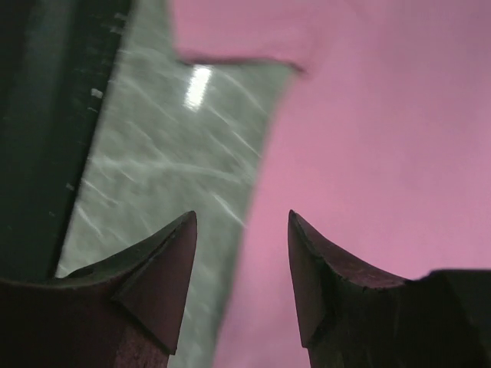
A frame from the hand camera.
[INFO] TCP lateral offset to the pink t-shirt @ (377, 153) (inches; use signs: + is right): +4
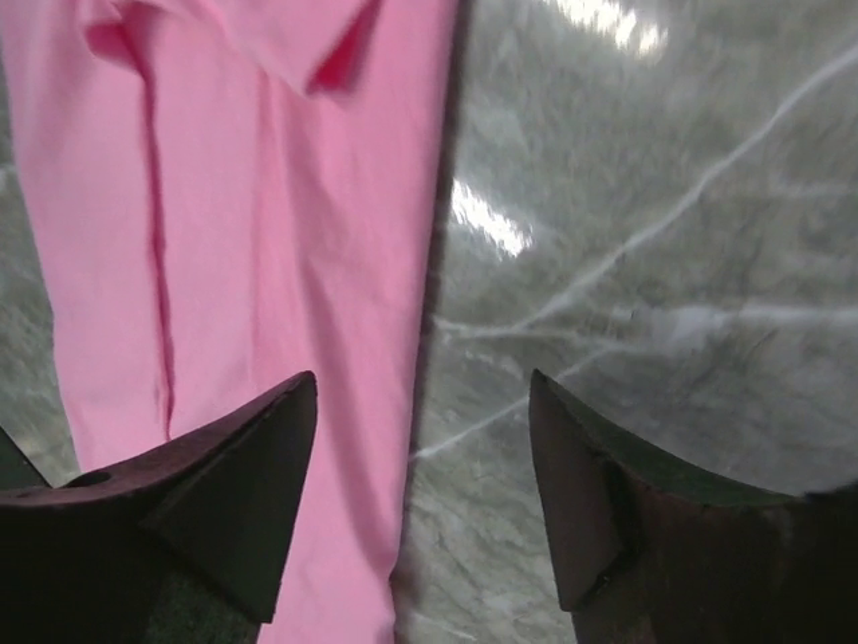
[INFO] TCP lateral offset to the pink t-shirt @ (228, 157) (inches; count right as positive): -3
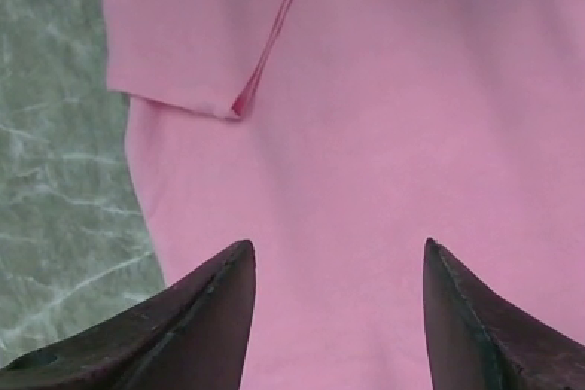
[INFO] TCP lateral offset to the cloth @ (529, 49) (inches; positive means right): +4
